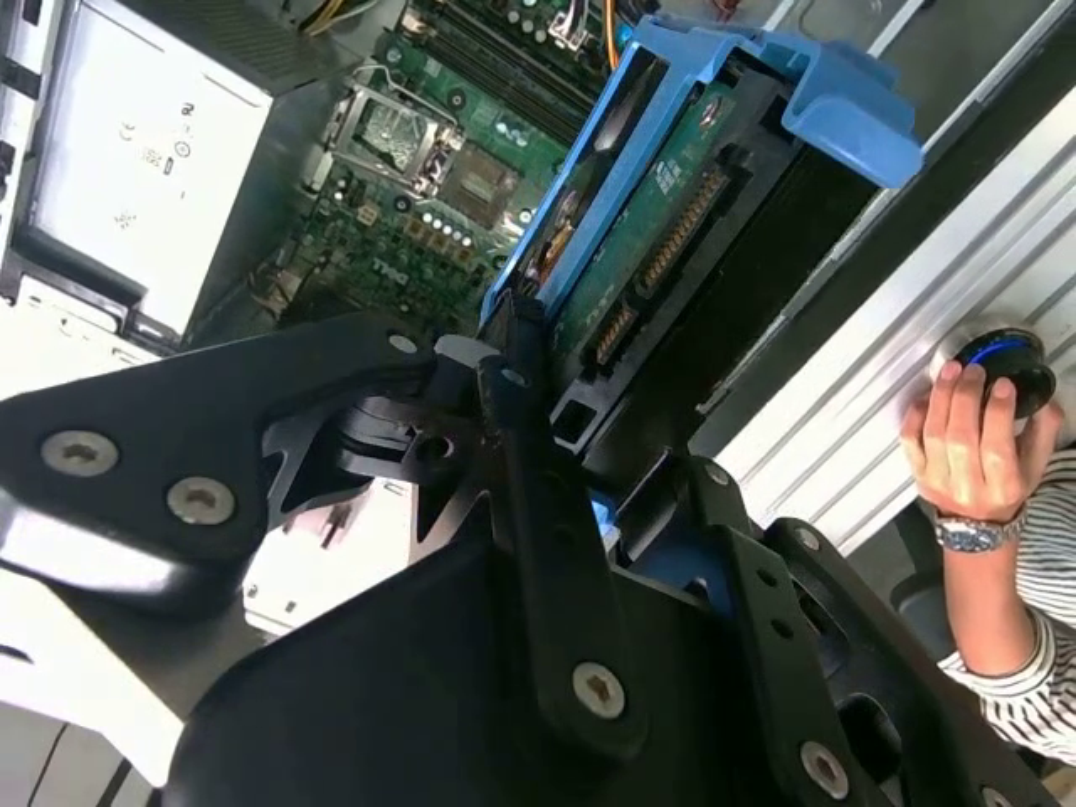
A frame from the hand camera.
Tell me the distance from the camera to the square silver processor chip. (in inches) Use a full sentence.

The distance from the camera to the square silver processor chip is 16.7 in.

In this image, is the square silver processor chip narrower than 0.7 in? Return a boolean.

false

